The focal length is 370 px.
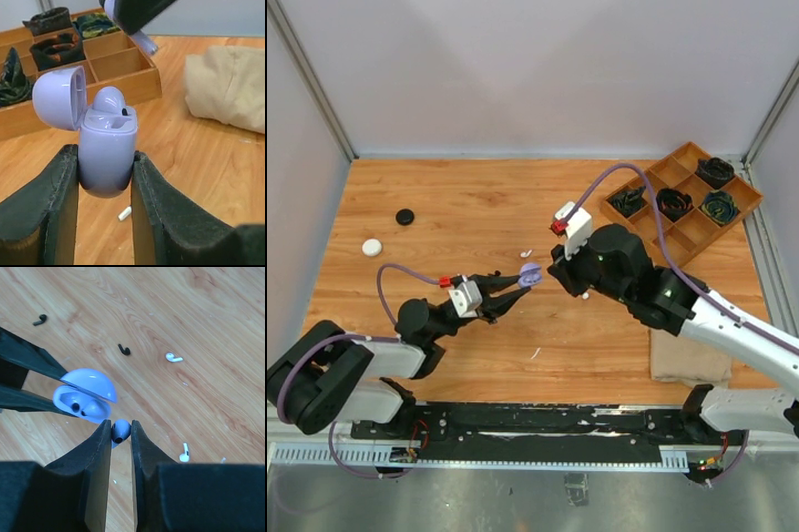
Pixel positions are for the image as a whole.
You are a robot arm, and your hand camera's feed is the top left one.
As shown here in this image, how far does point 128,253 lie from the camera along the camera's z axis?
351mm

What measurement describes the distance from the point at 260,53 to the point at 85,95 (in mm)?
408

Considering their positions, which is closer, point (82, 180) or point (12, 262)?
point (12, 262)

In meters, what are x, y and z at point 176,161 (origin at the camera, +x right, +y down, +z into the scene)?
(0.050, 0.033, 0.440)

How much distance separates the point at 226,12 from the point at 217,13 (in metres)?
0.018

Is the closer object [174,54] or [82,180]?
[82,180]

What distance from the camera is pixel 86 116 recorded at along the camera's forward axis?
131 mm

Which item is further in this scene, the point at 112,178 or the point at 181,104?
the point at 181,104

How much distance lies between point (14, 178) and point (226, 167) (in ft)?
0.830

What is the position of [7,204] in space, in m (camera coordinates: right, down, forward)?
(-0.030, 0.017, 0.087)

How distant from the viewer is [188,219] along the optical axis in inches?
3.18

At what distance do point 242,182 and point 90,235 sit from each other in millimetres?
166

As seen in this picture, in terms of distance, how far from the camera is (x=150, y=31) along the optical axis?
2.775 ft

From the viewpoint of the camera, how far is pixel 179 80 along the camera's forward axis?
1.933 feet

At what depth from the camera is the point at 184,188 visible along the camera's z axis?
40.5cm

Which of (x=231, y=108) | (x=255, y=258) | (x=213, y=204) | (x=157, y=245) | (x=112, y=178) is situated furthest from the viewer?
(x=231, y=108)

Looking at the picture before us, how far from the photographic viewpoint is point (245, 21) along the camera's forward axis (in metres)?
0.749

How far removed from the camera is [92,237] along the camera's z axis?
370mm

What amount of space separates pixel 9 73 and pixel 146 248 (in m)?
0.499

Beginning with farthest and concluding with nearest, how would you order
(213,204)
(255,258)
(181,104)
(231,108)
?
(181,104)
(231,108)
(213,204)
(255,258)

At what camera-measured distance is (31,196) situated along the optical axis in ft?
0.304

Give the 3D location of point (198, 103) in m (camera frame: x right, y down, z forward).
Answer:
(0.084, -0.038, 0.481)

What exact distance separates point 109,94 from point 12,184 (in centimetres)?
34.1
